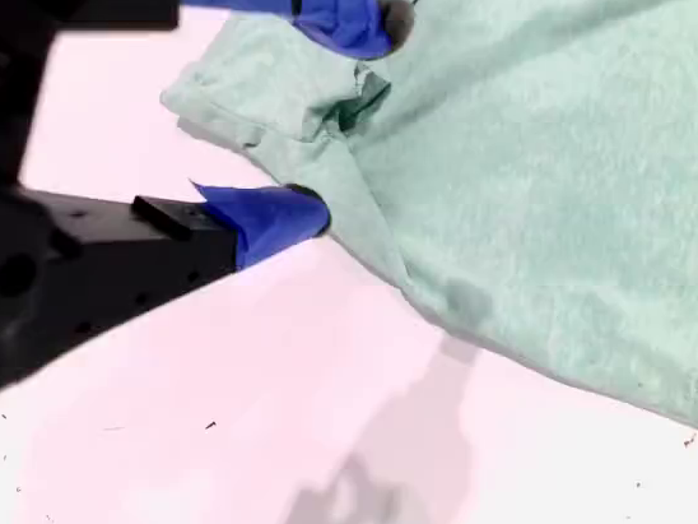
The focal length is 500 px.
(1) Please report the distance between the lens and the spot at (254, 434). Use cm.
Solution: 19 centimetres
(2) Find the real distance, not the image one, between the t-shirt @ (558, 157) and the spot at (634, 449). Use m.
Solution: 0.08 metres
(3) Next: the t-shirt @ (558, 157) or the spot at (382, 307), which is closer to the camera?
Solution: The t-shirt @ (558, 157)
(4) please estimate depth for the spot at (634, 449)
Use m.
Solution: 0.12 metres
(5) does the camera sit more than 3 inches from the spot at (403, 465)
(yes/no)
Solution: Yes
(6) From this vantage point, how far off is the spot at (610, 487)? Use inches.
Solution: 5 inches
